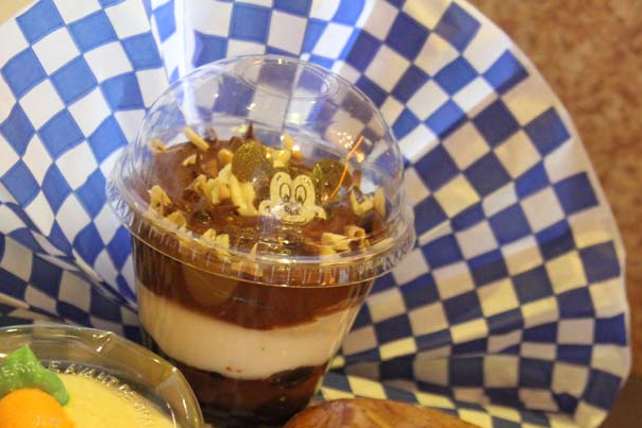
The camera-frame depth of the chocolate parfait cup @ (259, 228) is 54.4 cm.
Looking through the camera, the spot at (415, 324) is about 66.5 cm away.
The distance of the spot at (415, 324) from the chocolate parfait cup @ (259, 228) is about 14.0 cm.
